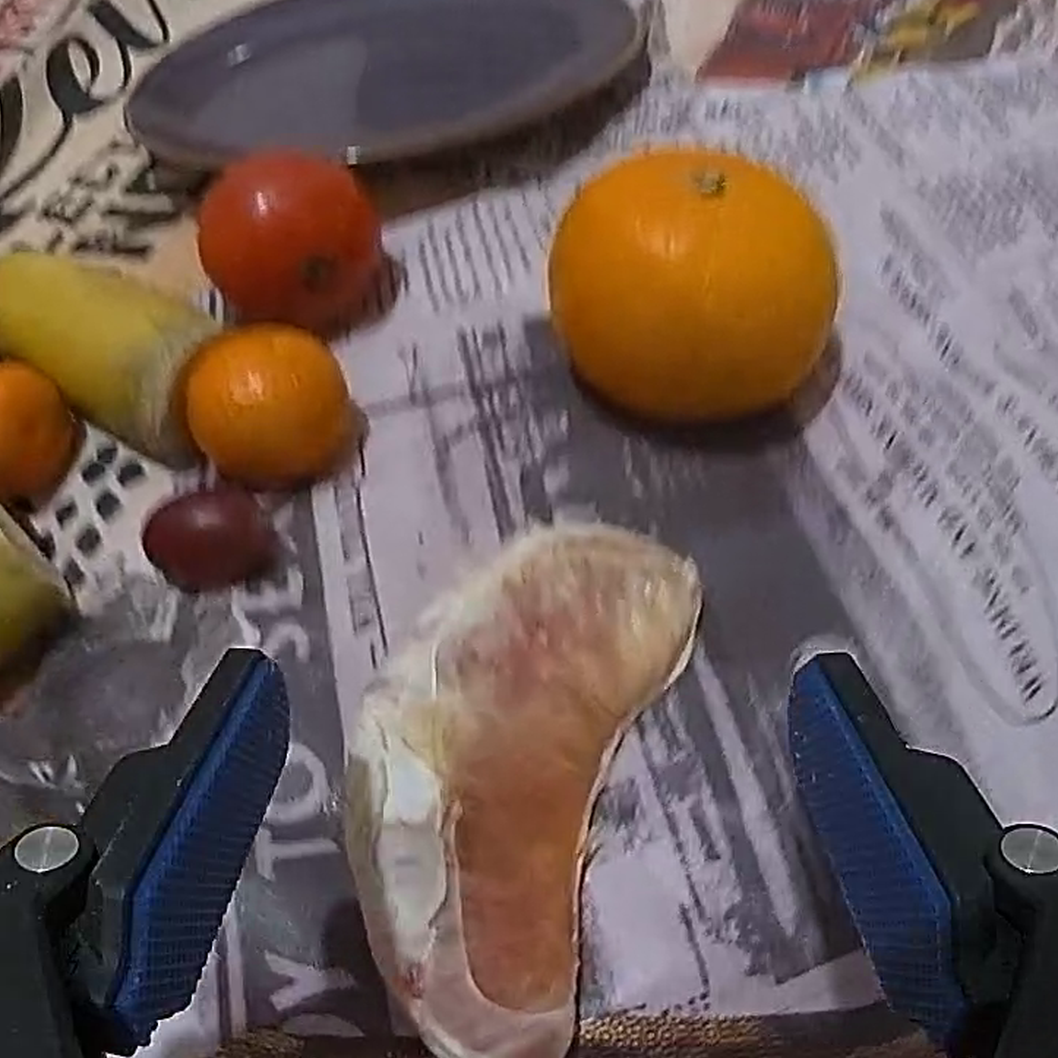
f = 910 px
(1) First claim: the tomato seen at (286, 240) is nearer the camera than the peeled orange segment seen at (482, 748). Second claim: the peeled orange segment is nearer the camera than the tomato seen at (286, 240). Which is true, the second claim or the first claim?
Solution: the second claim
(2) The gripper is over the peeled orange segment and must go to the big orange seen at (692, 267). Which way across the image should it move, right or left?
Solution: right
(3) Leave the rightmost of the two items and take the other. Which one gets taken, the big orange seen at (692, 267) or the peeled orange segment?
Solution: the peeled orange segment
